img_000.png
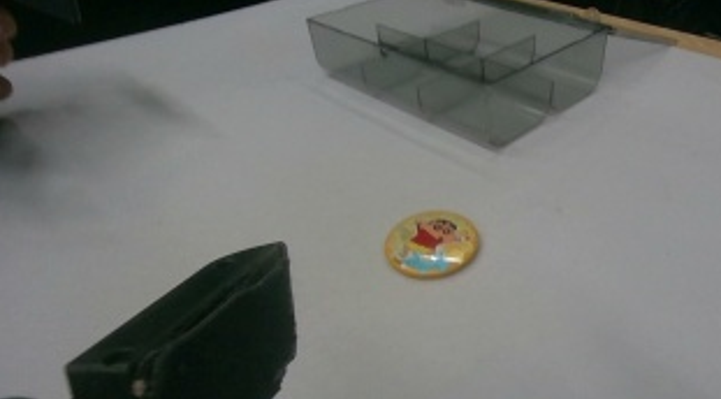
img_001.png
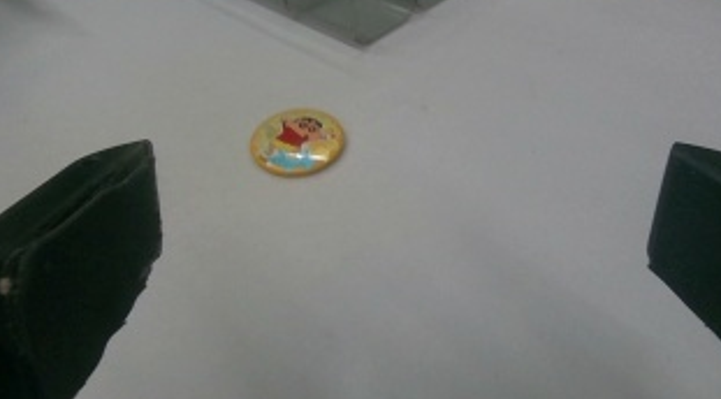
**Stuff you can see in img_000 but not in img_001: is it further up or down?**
up

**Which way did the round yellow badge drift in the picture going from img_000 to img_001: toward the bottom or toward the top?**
toward the top

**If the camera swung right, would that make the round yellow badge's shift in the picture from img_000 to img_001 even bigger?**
yes

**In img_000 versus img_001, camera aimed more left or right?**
left

